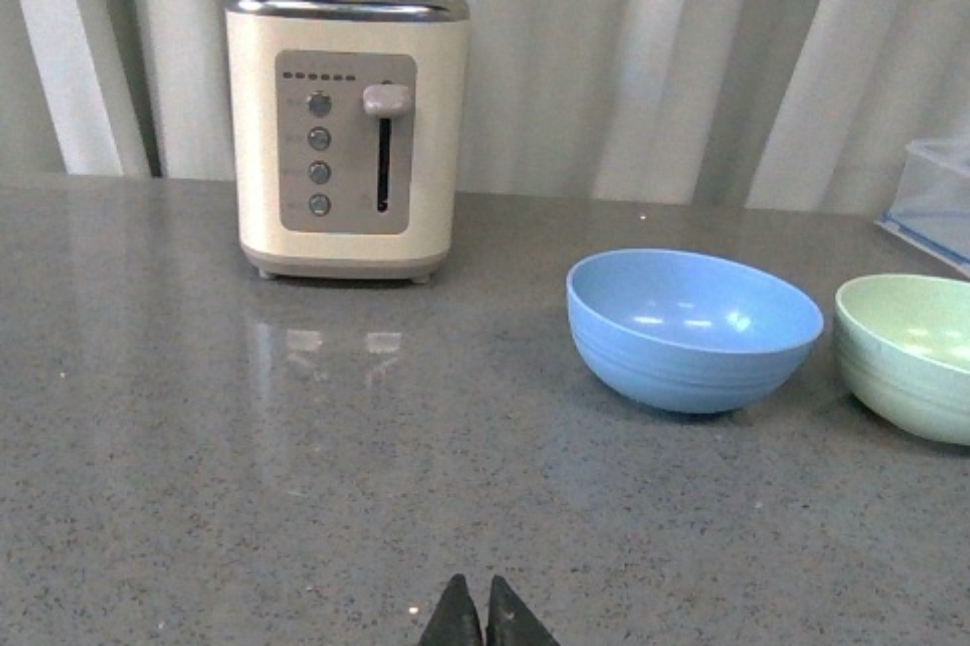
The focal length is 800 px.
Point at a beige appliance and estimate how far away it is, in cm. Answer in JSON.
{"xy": [348, 63], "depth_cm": 47.5}
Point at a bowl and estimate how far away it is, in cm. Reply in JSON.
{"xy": [661, 346], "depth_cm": 38.1}
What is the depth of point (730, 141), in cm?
77.5
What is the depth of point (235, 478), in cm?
37.2
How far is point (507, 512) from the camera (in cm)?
35.8
